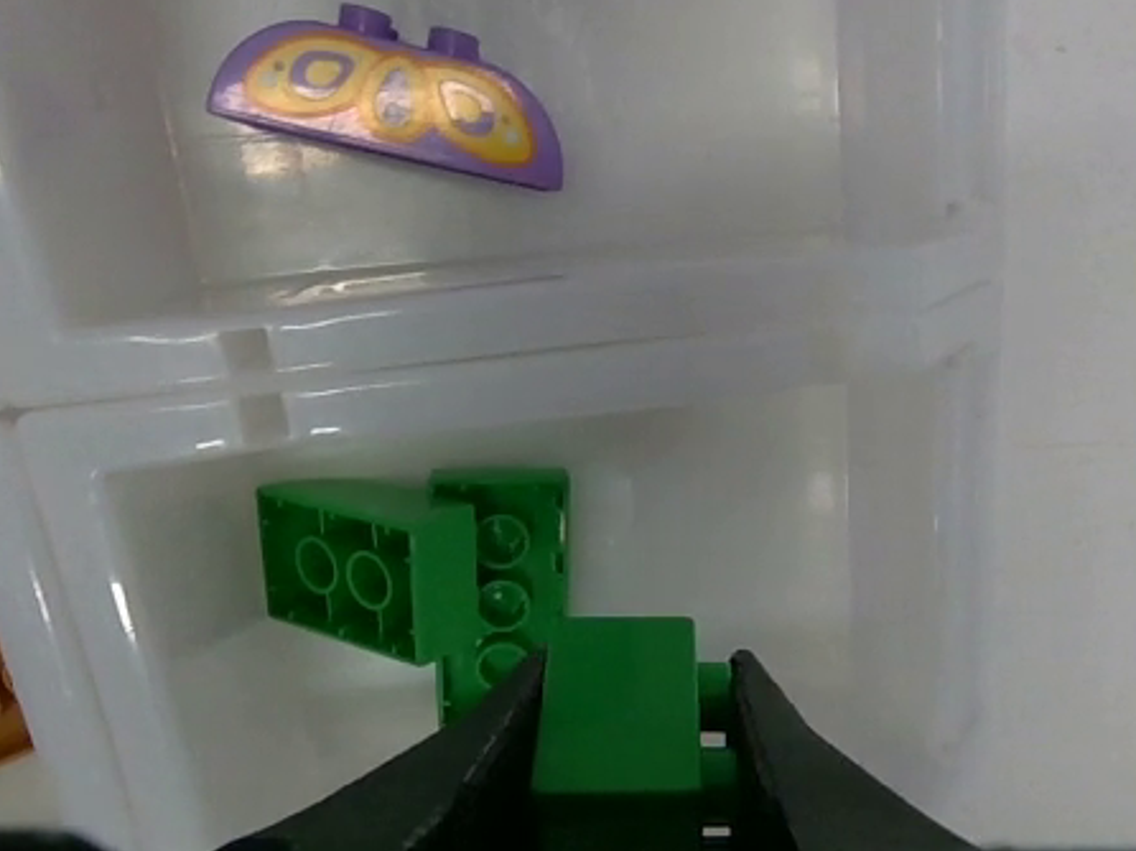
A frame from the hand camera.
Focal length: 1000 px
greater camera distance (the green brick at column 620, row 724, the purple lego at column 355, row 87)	purple lego
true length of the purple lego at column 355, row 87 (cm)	5.4
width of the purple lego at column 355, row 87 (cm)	2.0
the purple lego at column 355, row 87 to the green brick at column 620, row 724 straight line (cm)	12.6
